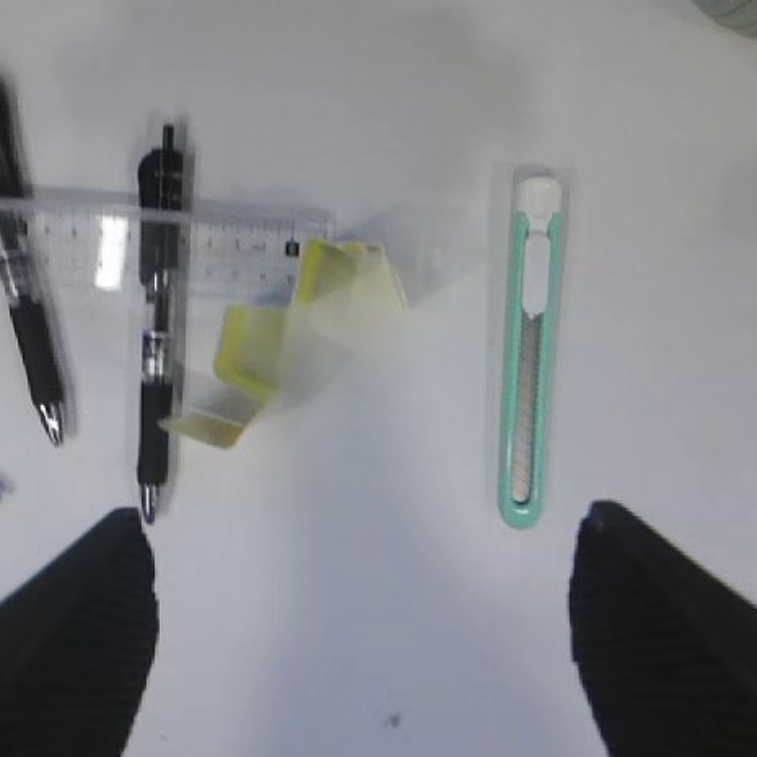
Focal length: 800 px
**Say whether the arm needs to shift left or right to align with the yellow waste paper located at x=282, y=332.**
left

**tool tip to the teal knife located at x=533, y=350, distance please
Measure in mm. Digits only.**
183

**Along the approach vector, what's the offset from the TCP to the yellow waste paper located at x=282, y=332 (mm)? Digits only.**
182

